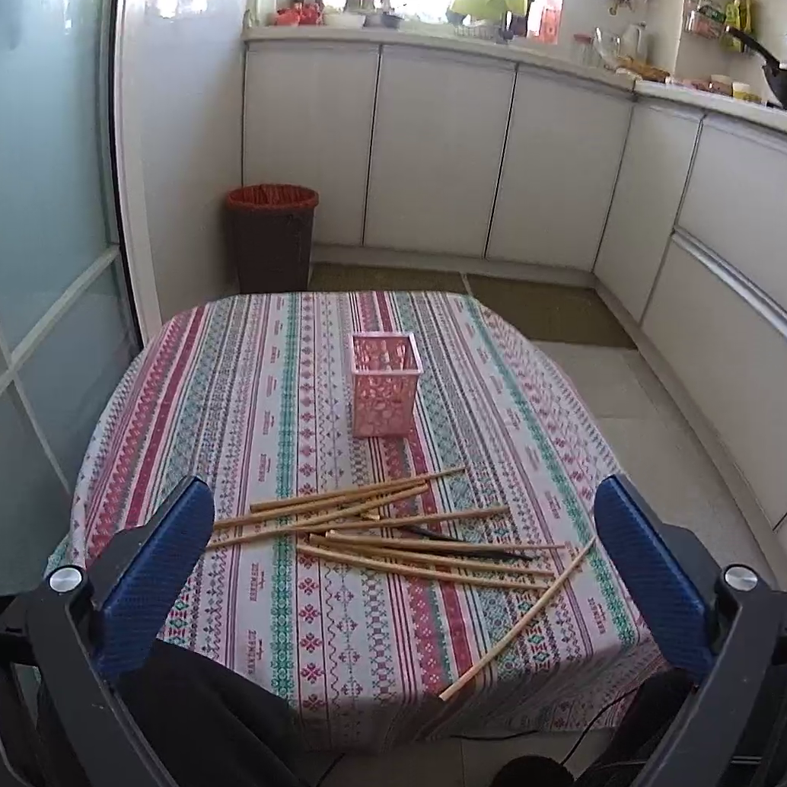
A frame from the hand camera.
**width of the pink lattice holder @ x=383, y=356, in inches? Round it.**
Around 3 inches

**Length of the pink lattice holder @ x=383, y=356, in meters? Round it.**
Around 0.12 meters

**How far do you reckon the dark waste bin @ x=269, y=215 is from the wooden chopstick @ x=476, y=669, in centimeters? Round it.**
Around 110 centimeters

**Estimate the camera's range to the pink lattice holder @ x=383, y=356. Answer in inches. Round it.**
Around 22 inches

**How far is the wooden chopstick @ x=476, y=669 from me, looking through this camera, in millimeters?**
Around 317 millimeters

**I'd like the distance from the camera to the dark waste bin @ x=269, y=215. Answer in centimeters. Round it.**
Around 113 centimeters

